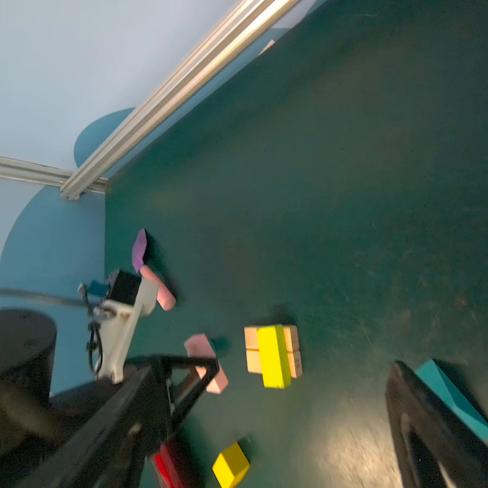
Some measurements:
Straight-line range from the fingertips to the yellow cube at (276, 373): 9 inches.
